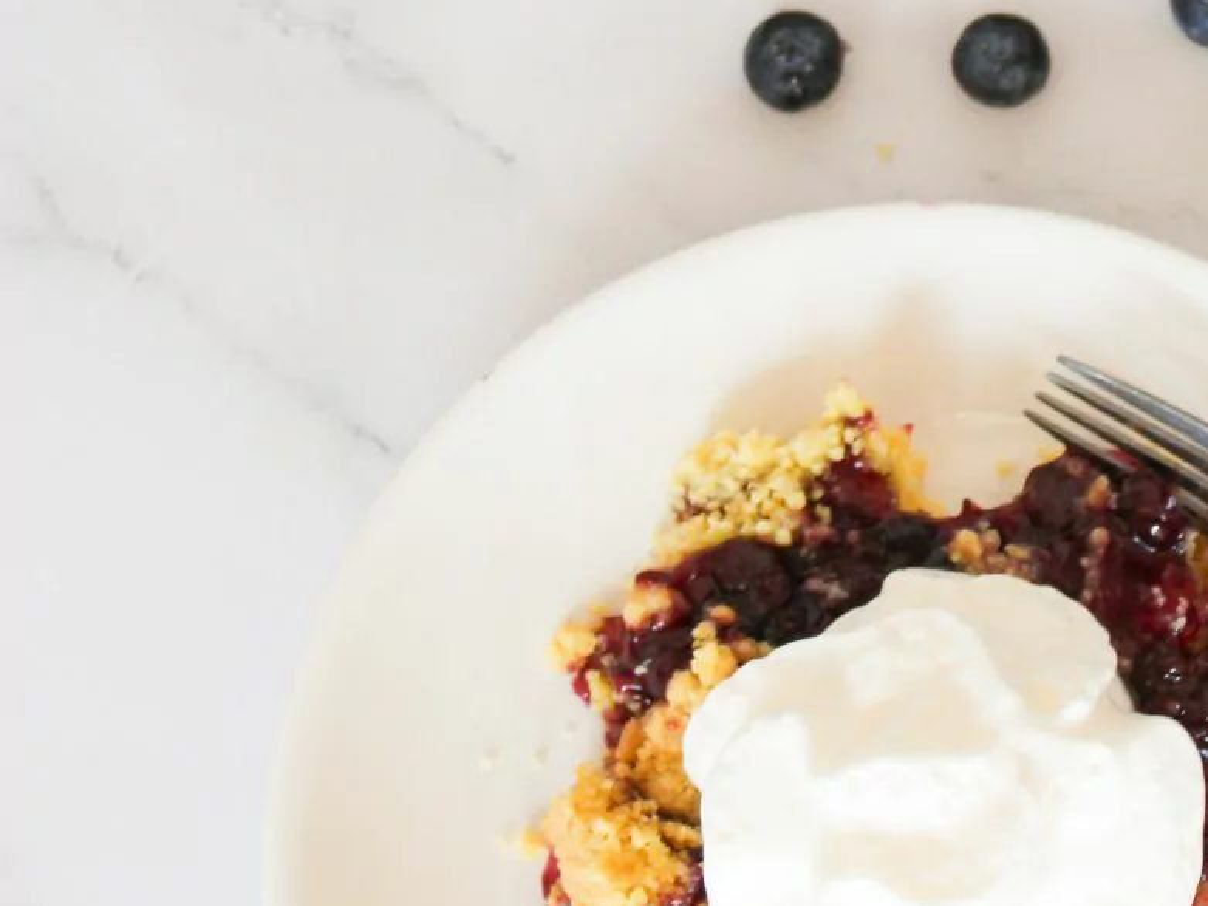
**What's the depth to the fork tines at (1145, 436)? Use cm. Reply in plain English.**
The estimated depth of the fork tines at (1145, 436) from the camera is 56.6 cm.

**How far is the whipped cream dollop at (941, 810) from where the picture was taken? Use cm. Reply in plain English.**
Measured from the camera, the whipped cream dollop at (941, 810) is 52.7 cm away.

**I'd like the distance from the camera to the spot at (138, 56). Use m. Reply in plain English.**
Seen from the camera, the spot at (138, 56) lies at a depth of 0.609 m.

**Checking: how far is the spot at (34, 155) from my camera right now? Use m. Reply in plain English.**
The range from the camera to the spot at (34, 155) is 0.609 m.

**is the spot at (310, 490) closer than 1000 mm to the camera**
yes

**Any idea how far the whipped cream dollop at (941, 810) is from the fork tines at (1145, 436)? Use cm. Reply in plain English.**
As the crow flies, the whipped cream dollop at (941, 810) to the fork tines at (1145, 436) is 7.4 cm.

